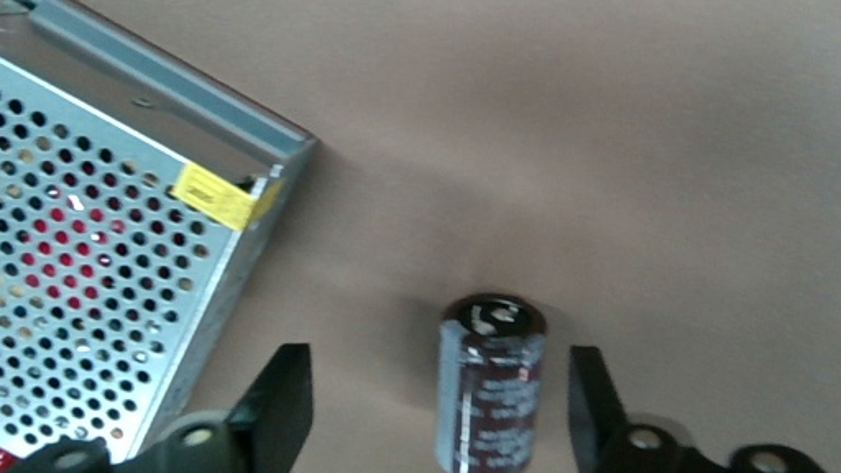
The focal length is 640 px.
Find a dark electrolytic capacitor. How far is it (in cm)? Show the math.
Position in the image: (493, 386)
Endpoints: (437, 387), (539, 390)
Span in the image = sqrt((539 - 437)^2 + (390 - 387)^2) = 102 px
Actual span ≈ 2.9 cm
Depth = focal length * actual span / span in the image = 640 * 2.9 / 102 = 18.2 cm
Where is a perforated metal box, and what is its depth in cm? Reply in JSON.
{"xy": [79, 248], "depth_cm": 16.1}
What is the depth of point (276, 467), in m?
0.131
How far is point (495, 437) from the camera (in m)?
0.176
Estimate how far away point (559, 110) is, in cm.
17.7
